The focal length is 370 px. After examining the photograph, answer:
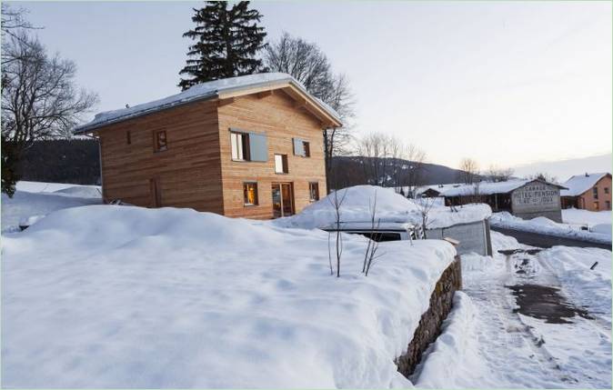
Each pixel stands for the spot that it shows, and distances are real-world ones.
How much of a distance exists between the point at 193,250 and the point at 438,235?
874 cm

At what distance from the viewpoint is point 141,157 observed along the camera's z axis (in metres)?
17.2

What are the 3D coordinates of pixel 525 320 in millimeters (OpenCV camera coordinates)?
(4062, 2331, 6832)

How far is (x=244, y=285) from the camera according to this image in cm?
493

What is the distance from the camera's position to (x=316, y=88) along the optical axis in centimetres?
3191

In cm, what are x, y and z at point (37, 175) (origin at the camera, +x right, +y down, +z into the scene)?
(-3276, -244, 4484)

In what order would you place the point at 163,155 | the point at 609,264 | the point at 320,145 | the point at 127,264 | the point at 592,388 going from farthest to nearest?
the point at 320,145, the point at 163,155, the point at 609,264, the point at 127,264, the point at 592,388

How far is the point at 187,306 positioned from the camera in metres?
4.09

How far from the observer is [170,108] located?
1542cm

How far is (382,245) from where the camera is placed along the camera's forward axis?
27.0 ft

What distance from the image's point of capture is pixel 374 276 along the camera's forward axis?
521cm

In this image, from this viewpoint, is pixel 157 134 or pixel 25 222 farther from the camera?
pixel 157 134

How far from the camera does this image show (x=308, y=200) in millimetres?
19781

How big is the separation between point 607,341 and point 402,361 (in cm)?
391

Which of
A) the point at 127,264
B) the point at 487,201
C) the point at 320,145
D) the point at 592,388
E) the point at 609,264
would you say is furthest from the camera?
the point at 487,201

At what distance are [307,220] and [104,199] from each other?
460 inches

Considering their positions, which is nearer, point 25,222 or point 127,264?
point 127,264

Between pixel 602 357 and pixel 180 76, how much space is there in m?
33.5

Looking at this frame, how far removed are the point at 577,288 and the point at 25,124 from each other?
101 ft

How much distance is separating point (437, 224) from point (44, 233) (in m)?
11.4

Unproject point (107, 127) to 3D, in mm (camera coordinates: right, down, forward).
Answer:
(-9790, -3316, 18125)

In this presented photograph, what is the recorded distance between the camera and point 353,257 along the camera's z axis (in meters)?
6.67

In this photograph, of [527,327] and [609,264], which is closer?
[527,327]
